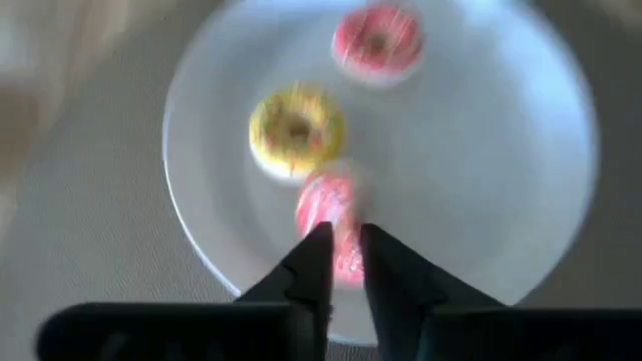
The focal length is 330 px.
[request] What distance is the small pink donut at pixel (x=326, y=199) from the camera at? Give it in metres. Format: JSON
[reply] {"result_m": 0.144}
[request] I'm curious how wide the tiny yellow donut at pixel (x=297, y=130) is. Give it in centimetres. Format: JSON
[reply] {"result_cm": 4.8}
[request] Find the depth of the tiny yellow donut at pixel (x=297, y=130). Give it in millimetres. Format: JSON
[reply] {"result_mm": 157}
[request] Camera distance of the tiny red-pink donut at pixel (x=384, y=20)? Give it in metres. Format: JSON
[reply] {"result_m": 0.173}
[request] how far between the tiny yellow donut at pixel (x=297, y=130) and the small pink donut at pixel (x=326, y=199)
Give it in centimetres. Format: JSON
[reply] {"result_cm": 3.7}
